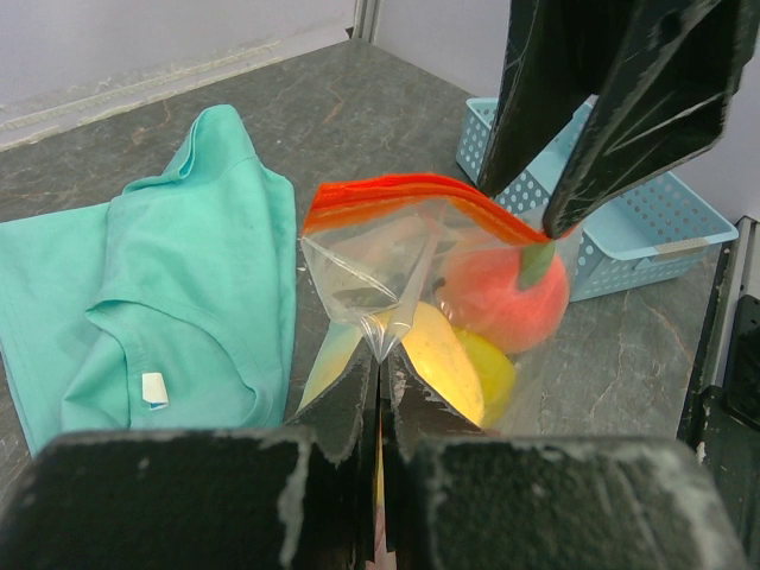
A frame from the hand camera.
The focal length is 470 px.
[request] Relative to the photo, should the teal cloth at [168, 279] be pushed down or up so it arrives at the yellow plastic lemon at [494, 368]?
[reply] down
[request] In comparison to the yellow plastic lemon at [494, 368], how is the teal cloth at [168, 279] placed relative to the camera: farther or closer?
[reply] farther
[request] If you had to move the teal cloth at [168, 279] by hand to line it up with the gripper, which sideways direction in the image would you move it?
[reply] right
